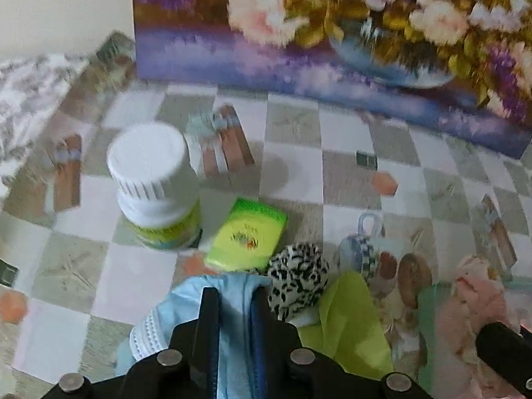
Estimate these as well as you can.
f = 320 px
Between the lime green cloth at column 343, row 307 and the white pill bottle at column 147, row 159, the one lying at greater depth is the lime green cloth.
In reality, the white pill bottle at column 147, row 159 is 5.4cm wide.
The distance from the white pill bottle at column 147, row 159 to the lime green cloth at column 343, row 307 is 17.8cm.
